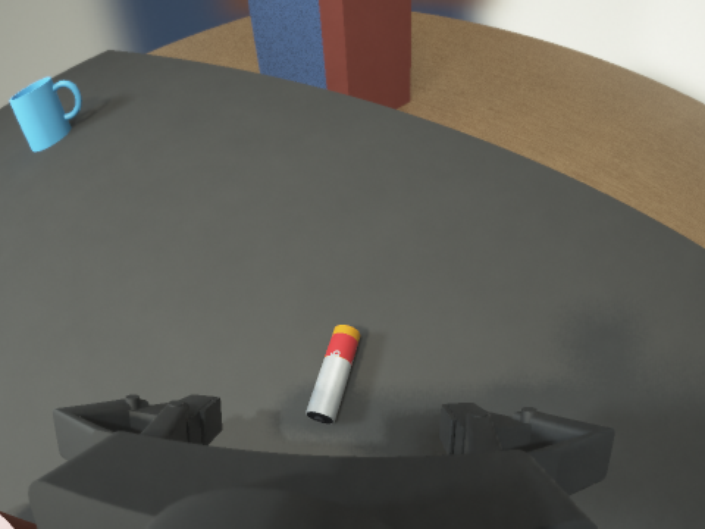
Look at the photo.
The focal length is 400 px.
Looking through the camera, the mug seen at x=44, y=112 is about 16 in away.
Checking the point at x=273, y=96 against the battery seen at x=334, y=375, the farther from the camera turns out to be the point at x=273, y=96.
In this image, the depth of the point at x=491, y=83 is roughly 96 in.
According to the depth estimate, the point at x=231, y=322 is 9 in from the camera.
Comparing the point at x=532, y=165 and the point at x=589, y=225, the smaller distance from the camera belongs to the point at x=589, y=225.
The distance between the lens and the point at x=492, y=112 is 82 in.
